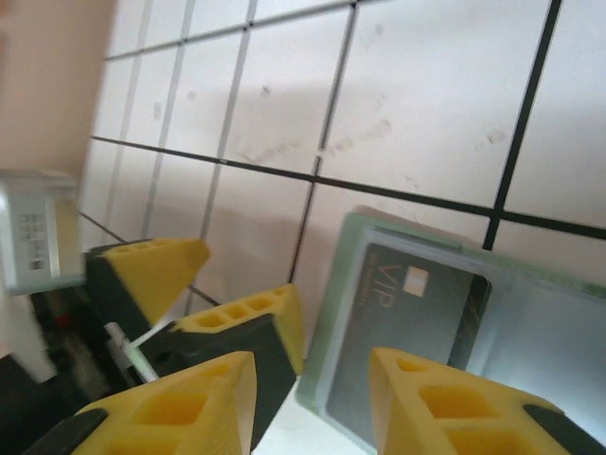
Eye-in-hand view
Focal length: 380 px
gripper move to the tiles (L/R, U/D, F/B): left: 1.4 centimetres / up: 3.8 centimetres / forward: 18.0 centimetres
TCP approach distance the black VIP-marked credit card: 5.4 centimetres
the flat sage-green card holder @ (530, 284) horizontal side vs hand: right
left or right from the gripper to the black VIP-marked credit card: right
